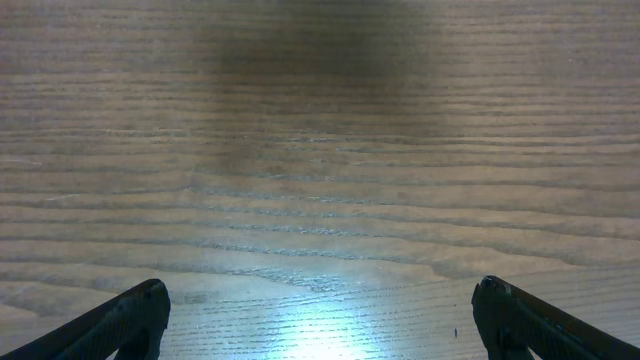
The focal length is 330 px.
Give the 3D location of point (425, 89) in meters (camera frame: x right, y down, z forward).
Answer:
(0.065, -0.058, 0.207)

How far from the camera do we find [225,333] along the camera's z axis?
0.200m

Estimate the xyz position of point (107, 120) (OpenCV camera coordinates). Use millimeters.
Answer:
(-127, -35, 190)

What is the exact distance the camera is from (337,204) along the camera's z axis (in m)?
0.204

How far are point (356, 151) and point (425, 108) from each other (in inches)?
2.07

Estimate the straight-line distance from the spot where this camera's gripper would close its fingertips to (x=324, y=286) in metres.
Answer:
0.115

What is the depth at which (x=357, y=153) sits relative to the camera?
0.671 feet

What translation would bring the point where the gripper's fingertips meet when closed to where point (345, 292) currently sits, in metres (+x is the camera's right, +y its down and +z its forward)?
(0.015, 0.038, 0.111)

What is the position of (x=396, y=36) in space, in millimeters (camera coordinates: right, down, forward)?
(46, -91, 204)

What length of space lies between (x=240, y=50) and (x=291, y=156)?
0.233 feet

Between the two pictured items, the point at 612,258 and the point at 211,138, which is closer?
the point at 211,138

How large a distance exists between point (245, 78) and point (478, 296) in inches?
6.60

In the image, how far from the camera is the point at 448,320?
21.4 centimetres

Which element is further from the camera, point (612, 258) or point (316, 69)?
point (612, 258)

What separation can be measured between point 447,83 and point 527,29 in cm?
6.7

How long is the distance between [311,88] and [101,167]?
13.4 centimetres

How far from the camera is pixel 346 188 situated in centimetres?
20.4

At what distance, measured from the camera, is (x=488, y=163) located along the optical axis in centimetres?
21.3

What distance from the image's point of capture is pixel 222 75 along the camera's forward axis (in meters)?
0.195

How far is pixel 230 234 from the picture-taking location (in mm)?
199

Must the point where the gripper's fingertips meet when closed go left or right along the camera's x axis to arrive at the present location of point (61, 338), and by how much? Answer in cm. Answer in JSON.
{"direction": "left", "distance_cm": 4.8}

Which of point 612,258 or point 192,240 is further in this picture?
point 612,258

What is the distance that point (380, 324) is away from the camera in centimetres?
20.9

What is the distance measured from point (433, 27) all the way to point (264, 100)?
0.117 metres

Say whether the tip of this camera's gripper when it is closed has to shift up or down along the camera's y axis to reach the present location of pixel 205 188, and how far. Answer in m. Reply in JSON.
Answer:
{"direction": "up", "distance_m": 0.029}
